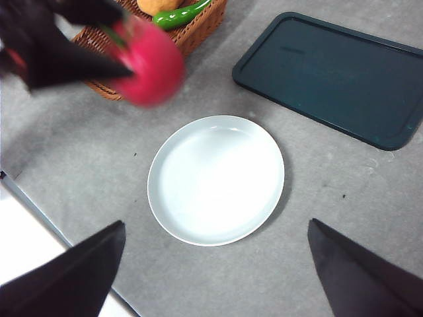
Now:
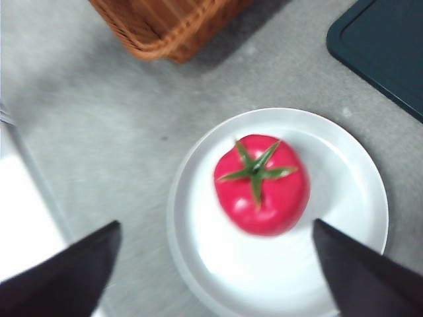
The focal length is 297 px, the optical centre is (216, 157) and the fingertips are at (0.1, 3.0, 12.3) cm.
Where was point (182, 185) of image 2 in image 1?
[154, 178]
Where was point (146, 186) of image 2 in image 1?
[125, 189]
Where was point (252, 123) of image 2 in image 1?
[195, 130]
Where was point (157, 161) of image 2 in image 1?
[131, 170]
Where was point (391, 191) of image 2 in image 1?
[285, 152]
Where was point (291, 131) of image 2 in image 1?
[220, 129]
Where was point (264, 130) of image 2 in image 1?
[203, 132]
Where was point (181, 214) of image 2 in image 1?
[157, 197]
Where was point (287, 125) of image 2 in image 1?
[217, 126]
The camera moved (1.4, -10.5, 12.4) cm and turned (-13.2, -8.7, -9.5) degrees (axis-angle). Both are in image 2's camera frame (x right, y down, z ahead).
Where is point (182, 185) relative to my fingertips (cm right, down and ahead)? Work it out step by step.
Same point in image 1: (154, 178)
Lens distortion: small
Without the rotation = (154, 178) rotated by (13.2, 8.7, 9.5) degrees = (203, 103)
Shift in y = 103 − 185 = -82 px
Pixels from centre = 103 − 157 = -54 px
Depth = (focal length × move down − pixels from centre × move ahead) / shift = (297 × (-10.5) − (-54) × 12.4) / (-82) = (-3118.5 − (-669.6)) / (-82) = -2448.9 / (-82) = 29.9 cm
Right of the camera = (x − centre x) × depth / focal length = (182 − 216) × 29.9 / 297 = -3.4 cm
Down from the camera = (y − centre y) × depth / focal length = (185 − 157) × 29.9 / 297 = 2.8 cm
From the fingertips = (right, down, depth) − fingertips = (-3.4, 2.8, 29.9) − (0.1, 3.0, 12.3) = (-3.5, -0.2, 17.6) cm
Is that point where the fingertips would close? no
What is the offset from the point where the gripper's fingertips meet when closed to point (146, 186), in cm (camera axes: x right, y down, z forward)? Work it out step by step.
Same point in image 1: (125, 189)
Lens distortion: small
Without the rotation = (125, 189) rotated by (13.2, 8.7, 9.5) degrees = (174, 109)
Shift in y = 109 − 186 = -77 px
Pixels from centre = 109 − 157 = -48 px
Depth = (focal length × move down − pixels from centre × move ahead) / shift = (297 × (-10.5) − (-48) × 12.4) / (-77) = (-3118.5 − (-595.2)) / (-77) = -2523.3 / (-77) = 32.8 cm
Right of the camera = (x − centre x) × depth / focal length = (146 − 216) × 32.8 / 297 = -7.7 cm
Down from the camera = (y − centre y) × depth / focal length = (186 − 157) × 32.8 / 297 = 3.2 cm
From the fingertips = (right, down, depth) − fingertips = (-7.7, 3.2, 32.8) − (0.1, 3.0, 12.3) = (-7.8, 0.2, 20.5) cm
Is that point where the fingertips would close? no
